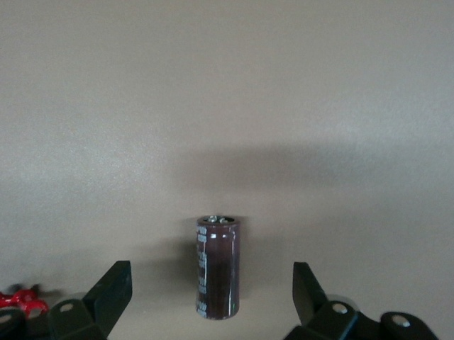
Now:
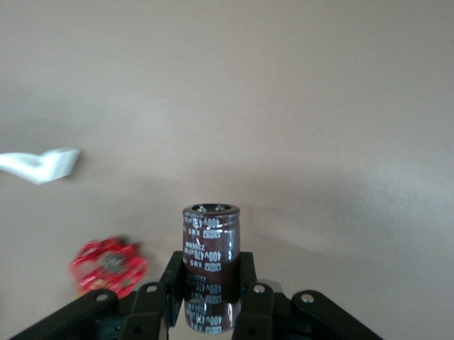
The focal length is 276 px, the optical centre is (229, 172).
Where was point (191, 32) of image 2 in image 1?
out of view
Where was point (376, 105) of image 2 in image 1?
[229, 37]
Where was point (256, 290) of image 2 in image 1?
on the gripper
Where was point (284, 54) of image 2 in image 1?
[110, 20]
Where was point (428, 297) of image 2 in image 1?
[365, 212]
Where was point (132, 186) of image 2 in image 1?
[1, 227]
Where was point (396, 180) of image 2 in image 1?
[282, 106]
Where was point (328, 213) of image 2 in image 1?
[227, 169]
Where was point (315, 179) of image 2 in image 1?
[198, 138]
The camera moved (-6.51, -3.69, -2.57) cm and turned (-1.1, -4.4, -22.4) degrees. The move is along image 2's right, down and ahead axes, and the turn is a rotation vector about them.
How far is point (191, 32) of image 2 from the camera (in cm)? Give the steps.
Same point in image 1: out of view, so can't triangulate
Depth ≈ 21.9 cm
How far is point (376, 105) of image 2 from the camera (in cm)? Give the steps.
Same point in image 1: (229, 37)
Lens distortion: small
Corrected for the turn = (229, 37) rotated by (1.1, 4.4, 22.4) degrees = (303, 44)
Disparity in x = 303 - 376 = -73 px
Pixels from centre = 303 - 229 = 74 px
Depth = (focal length · move right - pixels from centre · move ahead) / disparity = (276 · (-6.51) - 74 · (-2.57)) / (-73) = (-1796.76 - (-190.18)) / (-73) = -1606.58 / (-73) = 22.0 cm
